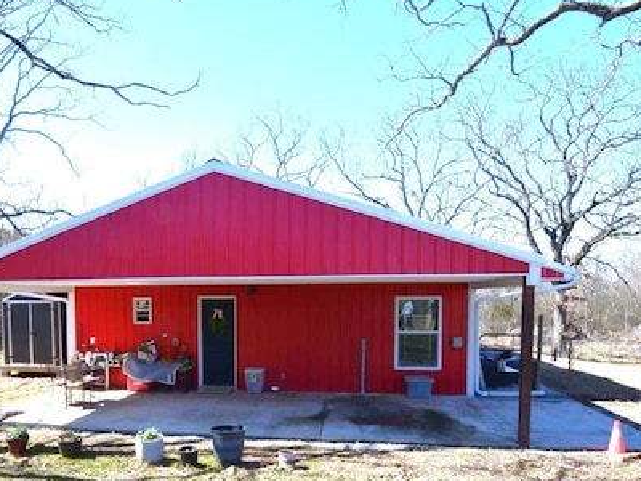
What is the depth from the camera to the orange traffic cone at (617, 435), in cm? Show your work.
Edges: (614, 420), (617, 455)
Actual span across the view: about 39.2 cm
Span in pixels = sqrt((617 - 614)^2 + (455 - 420)^2) = 35 px
Focal length: about 540 px
Depth = focal length * actual span / span in pixels = 540 * 39.2 / 35 = 604.8 cm
